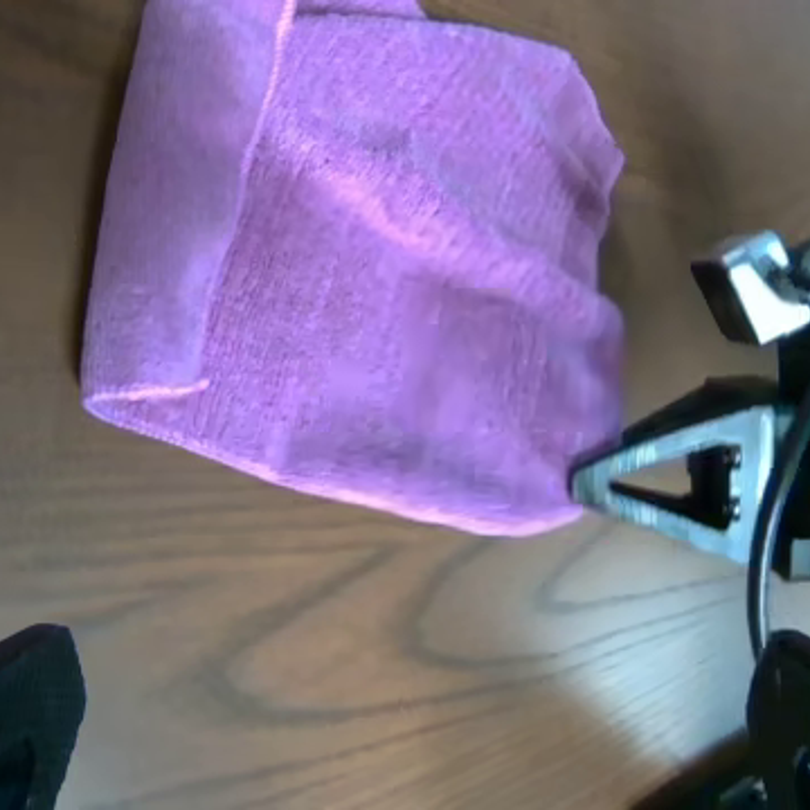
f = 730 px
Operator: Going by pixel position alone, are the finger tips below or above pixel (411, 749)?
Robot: above
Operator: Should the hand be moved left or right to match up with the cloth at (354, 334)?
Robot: left
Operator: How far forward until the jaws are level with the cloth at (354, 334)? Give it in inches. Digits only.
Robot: 9.2
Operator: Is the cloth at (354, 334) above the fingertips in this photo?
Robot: yes
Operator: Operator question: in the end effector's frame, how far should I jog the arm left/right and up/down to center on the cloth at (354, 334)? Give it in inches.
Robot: 0.9 to the left, then 1.6 down
